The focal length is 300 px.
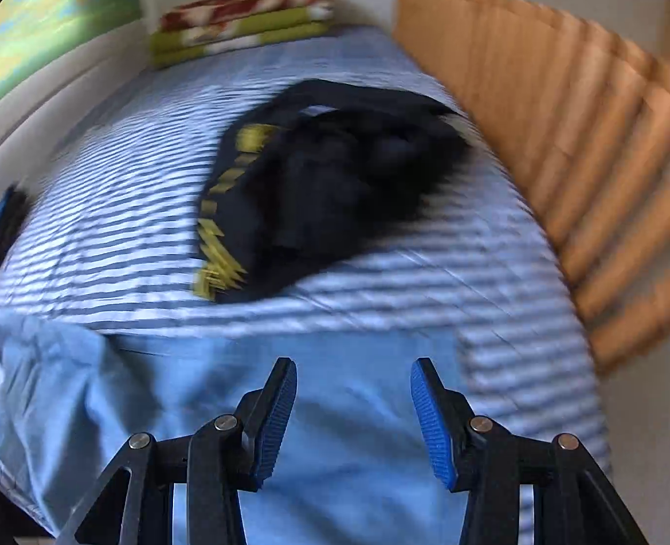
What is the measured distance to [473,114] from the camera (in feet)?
1.525

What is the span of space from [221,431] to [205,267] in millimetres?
215

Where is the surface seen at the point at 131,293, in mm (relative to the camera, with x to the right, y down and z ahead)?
(-223, 20, 283)

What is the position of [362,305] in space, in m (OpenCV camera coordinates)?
(0.023, 0.027, 0.250)

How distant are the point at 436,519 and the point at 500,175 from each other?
0.386 m

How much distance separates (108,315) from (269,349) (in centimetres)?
20.3

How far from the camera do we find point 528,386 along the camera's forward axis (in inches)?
7.96

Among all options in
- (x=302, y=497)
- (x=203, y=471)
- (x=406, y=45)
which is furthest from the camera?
(x=406, y=45)

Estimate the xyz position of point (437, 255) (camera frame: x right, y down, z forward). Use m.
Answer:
(0.096, -0.016, 0.280)

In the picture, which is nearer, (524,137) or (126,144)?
(524,137)

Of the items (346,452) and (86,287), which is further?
(86,287)

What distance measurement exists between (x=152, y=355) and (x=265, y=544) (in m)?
0.184

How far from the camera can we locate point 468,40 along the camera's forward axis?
17.09 inches

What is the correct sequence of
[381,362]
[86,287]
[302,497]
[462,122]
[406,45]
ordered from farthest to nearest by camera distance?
[406,45] → [462,122] → [86,287] → [381,362] → [302,497]

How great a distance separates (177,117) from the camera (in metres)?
0.543

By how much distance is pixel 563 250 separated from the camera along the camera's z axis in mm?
282

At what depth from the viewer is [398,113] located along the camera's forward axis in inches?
12.29

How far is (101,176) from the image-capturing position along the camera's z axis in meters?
0.449

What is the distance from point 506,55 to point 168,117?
668 millimetres

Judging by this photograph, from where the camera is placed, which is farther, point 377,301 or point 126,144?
point 126,144

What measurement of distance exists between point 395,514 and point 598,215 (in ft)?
1.056

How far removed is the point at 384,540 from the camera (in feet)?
0.473

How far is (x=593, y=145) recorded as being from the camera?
0.690 ft
